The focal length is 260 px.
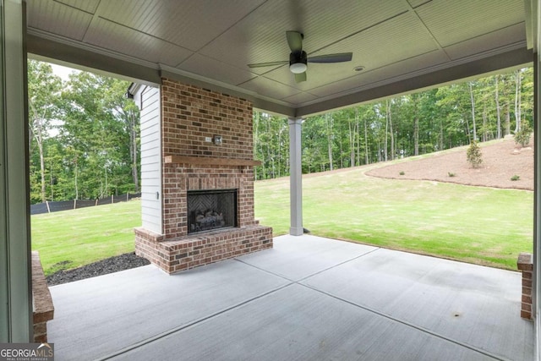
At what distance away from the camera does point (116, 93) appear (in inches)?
607

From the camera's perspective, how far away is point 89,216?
30.8 feet

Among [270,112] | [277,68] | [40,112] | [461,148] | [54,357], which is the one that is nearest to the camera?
[54,357]

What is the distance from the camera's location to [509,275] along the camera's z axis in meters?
3.75

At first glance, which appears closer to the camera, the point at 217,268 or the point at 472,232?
the point at 217,268

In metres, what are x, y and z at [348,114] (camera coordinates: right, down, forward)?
(6.99, -5.90, 23.11)

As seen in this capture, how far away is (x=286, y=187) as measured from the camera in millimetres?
16875

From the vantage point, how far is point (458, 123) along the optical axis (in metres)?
21.3

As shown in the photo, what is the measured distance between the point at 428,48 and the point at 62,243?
26.3ft

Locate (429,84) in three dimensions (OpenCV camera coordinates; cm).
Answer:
(255, -153, 413)

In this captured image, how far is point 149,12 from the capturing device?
2.65m

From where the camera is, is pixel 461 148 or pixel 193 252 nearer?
pixel 193 252

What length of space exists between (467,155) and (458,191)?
3.50 m

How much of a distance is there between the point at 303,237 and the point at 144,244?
348 cm

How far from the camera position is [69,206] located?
36.2ft

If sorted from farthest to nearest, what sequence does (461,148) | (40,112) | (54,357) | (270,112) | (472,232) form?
1. (461,148)
2. (40,112)
3. (472,232)
4. (270,112)
5. (54,357)

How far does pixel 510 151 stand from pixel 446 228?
1115 centimetres

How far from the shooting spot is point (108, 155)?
48.9 feet

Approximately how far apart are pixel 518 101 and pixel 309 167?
14548mm

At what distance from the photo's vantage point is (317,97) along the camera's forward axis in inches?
218

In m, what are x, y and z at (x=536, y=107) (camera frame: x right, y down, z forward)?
(2.54, -0.70, 2.47)

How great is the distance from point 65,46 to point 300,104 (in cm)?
429
